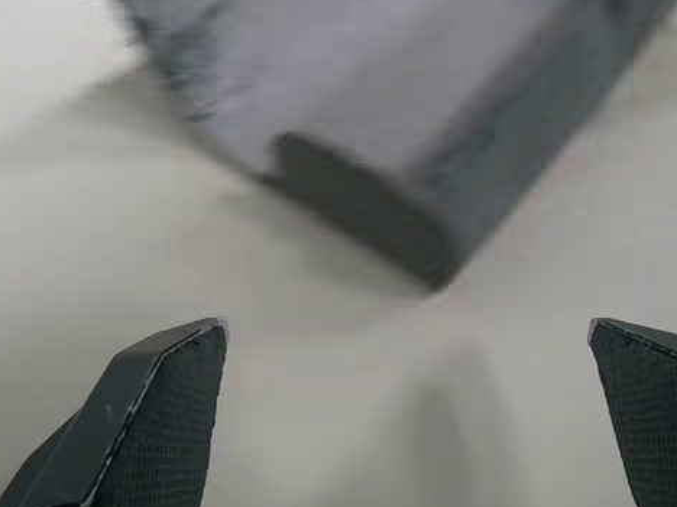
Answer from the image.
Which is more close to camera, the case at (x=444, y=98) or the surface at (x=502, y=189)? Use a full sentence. Of the case at (x=444, y=98) and the surface at (x=502, y=189), the lower depth value goes to the surface at (x=502, y=189).
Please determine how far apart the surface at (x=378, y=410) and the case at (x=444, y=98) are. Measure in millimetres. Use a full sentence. From the surface at (x=378, y=410) to the case at (x=444, y=98) it is 98 millimetres.
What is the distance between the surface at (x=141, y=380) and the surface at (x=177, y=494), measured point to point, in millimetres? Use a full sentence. A straight line from the surface at (x=141, y=380) to the surface at (x=177, y=494) would be 17 millimetres long.
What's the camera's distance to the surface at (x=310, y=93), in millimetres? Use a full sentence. Seen from the camera, the surface at (x=310, y=93) lies at a depth of 175 millimetres.
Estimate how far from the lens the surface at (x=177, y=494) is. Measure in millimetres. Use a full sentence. From the viewpoint of this photo, the surface at (x=177, y=494) is 75 millimetres away.
